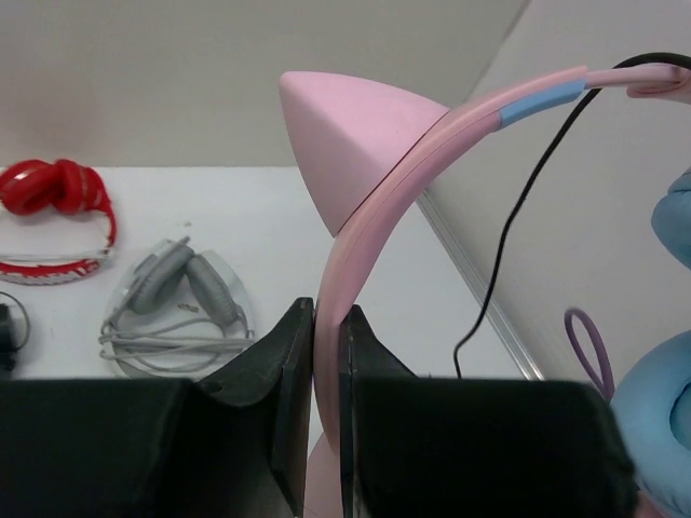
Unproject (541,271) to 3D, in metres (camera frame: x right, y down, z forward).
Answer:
(0.386, 0.017, 0.833)

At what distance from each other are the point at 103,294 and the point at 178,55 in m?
0.371

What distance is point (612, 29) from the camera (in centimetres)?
67.6

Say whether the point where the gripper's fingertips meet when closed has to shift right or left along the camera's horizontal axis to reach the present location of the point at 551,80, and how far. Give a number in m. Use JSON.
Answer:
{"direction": "right", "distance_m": 0.059}

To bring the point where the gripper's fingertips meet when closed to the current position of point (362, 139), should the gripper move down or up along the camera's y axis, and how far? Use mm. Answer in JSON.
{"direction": "up", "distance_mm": 51}

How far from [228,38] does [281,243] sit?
0.341m

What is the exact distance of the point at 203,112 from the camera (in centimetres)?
72.8

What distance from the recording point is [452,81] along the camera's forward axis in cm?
89.1

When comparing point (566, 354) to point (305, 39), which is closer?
point (305, 39)

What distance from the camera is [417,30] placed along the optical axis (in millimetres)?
756

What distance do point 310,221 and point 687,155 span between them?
2.009 ft

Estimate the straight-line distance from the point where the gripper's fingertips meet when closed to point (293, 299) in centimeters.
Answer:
57.2

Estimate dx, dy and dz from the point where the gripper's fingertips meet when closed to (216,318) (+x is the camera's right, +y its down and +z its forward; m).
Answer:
(-0.181, 0.065, 0.464)

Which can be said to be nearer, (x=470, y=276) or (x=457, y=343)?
(x=457, y=343)

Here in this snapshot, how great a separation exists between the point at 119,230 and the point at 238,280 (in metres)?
0.240

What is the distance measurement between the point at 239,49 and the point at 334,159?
63.9cm

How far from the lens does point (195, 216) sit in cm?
74.7

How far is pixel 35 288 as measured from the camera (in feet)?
1.886

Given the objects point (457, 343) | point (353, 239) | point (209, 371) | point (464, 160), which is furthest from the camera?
point (464, 160)

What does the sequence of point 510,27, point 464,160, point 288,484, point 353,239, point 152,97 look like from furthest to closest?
point 464,160
point 510,27
point 152,97
point 353,239
point 288,484

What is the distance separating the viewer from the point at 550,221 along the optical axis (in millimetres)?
808

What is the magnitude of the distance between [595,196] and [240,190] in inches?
25.35

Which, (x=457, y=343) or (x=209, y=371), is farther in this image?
(x=457, y=343)

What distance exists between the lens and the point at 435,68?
2.773 ft

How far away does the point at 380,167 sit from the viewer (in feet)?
0.373

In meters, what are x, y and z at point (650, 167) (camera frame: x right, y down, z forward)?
(0.470, -0.147, 0.647)

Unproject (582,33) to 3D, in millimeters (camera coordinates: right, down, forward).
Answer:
(406, -393, 719)
